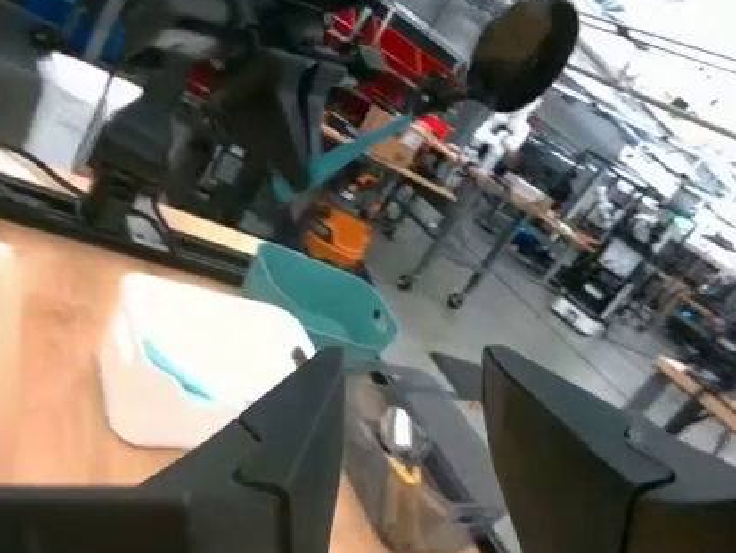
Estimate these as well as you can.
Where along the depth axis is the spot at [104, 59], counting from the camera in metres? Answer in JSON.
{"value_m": 2.979}
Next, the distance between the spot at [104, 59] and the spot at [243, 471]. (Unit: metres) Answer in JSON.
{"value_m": 3.434}
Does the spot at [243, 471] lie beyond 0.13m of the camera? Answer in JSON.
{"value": false}
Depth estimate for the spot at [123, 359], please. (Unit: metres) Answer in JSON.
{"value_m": 0.463}
